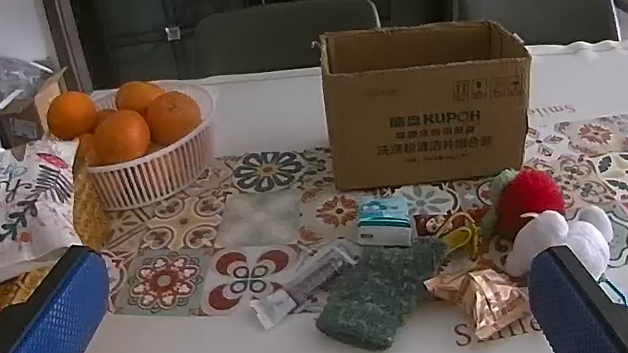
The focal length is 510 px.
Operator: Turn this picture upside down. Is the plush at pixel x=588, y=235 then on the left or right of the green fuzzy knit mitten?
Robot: left
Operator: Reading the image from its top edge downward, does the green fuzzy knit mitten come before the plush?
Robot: no
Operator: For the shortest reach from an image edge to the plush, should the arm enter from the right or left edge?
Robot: right
